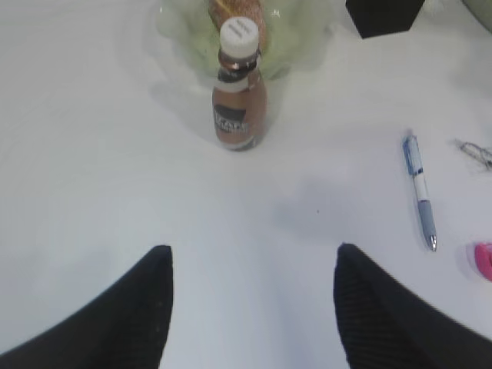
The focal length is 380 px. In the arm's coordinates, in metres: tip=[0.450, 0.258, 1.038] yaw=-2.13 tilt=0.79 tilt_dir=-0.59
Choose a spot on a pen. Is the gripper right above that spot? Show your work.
Pen: at (410, 146)
Going straight down, the gripper lands at: (238, 320)
Offset right in the picture ≈ 0.196 m
Offset up in the picture ≈ 0.191 m
Picture right, in the arm's axes = (cos(yaw), sin(yaw)) = (cos(-2.13), sin(-2.13)) = (-0.531, -0.848)
Picture up, in the arm's axes = (-sin(yaw), cos(yaw)) = (0.848, -0.531)
Move = offset right × picture right + offset up × picture up = 0.196 × (-0.531, -0.848) + 0.191 × (0.848, -0.531) = (0.058, -0.268) m
New position = tip + move = (0.450, 0.258) + (0.058, -0.268) = (0.508, -0.010) m
Length of the move = √(0.058² + (-0.268)²) = 0.274 m
Lined up (within 0.02 m)? 0.274 ≥ 0.02, so no
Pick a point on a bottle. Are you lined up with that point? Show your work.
Bottle: at (240, 91)
Going straight down, the gripper lands at: (238, 320)
Offset right in the picture ≈ -0.004 m
Offset up in the picture ≈ 0.192 m
Picture right, in the arm's axes = (cos(yaw), sin(yaw)) = (cos(-2.13), sin(-2.13)) = (-0.531, -0.848)
Picture up, in the arm's axes = (-sin(yaw), cos(yaw)) = (0.848, -0.531)
Move = offset right × picture right + offset up × picture up = -0.004 × (-0.531, -0.848) + 0.192 × (0.848, -0.531) = (0.165, -0.099) m
New position = tip + move = (0.450, 0.258) + (0.165, -0.099) = (0.615, 0.159) m
Length of the move = √(0.165² + (-0.099)²) = 0.192 m
Lined up (within 0.02 m)? 0.192 ≥ 0.02, so no
